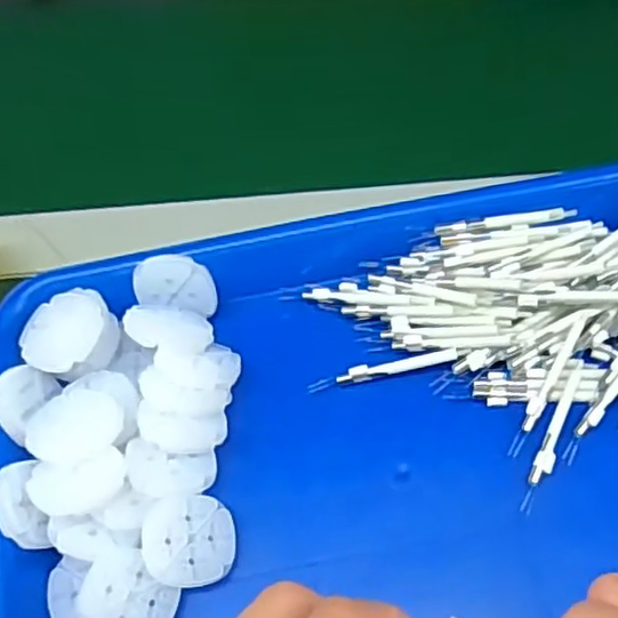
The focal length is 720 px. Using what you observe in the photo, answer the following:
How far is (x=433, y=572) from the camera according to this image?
0.894ft

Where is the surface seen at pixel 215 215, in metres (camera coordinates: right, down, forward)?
(-0.052, -0.051, 0.438)

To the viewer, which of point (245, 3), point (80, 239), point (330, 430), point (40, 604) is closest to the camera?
point (40, 604)

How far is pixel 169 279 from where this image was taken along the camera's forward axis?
332 mm

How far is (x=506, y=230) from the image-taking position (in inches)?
13.44

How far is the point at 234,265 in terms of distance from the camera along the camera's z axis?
0.35 m

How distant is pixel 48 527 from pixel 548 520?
19.7cm

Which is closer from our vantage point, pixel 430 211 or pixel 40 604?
pixel 40 604

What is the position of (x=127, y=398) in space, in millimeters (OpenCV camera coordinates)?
(-75, 38, 308)

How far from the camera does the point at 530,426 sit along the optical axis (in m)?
0.30

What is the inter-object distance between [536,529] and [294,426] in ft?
0.36

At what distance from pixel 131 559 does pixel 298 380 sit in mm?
103

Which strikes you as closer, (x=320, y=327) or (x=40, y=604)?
(x=40, y=604)

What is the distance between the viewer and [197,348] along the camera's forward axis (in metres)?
0.32

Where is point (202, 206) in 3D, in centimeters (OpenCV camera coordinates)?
(-5.9, -5.6, 43.7)

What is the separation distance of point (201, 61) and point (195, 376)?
0.61 m

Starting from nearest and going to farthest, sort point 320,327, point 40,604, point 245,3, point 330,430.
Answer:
point 40,604 → point 330,430 → point 320,327 → point 245,3

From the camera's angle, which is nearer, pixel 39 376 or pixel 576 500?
pixel 576 500

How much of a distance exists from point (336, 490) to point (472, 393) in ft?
0.24

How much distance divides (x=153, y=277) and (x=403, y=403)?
0.404ft

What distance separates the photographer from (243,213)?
443 millimetres

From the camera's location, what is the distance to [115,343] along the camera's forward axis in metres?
0.33

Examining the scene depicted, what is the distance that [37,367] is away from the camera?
0.31 meters
